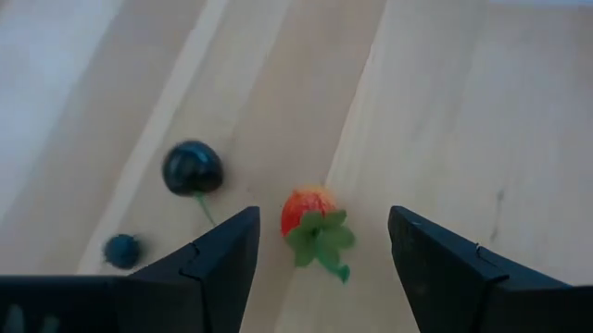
- Left of the end effector or right of it, where's the smaller dark berry? Reply in plain English.
- Looks like left.
- Give the depth of the stem relative to the camera. Reply in plain English.
- I'd estimate 13.1 cm.
- how far ahead along the gripper direction is the smaller dark berry
Reply in plain English.
- 0.7 cm or so.
- Relative to the gripper, is the stem on the left? Write 1 for yes and 0 for no.
- 1
